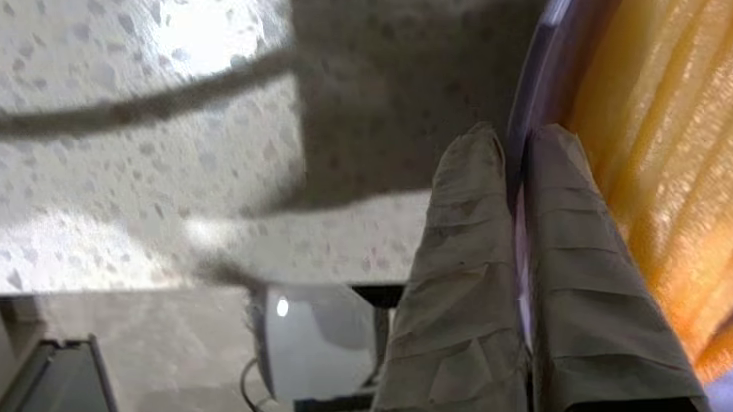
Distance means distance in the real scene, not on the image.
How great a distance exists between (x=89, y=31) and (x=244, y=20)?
29mm

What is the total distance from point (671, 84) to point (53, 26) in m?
0.125

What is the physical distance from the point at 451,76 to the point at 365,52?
0.062 feet

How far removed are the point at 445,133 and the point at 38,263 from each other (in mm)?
98

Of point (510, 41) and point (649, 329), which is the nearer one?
point (649, 329)

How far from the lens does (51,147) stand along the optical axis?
14.5 cm

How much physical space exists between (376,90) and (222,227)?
49 millimetres

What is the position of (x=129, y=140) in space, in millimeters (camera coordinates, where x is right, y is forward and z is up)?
(-49, 144, 14)

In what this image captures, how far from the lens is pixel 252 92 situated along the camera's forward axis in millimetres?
139

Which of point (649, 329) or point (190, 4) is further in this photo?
point (190, 4)

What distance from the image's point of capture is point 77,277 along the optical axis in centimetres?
16.2

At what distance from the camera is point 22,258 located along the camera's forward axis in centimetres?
15.9

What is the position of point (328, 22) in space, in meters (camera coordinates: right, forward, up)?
(-0.007, 0.131, 0.037)

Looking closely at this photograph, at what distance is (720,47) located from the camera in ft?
0.429

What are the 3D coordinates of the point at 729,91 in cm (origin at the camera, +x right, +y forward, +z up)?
(7.9, 13.3, 2.5)

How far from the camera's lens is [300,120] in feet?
0.467

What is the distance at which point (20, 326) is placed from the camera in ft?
3.843

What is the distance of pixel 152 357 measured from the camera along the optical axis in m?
1.321

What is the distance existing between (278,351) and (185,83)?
87.7cm

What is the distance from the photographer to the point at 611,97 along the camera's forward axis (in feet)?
0.435
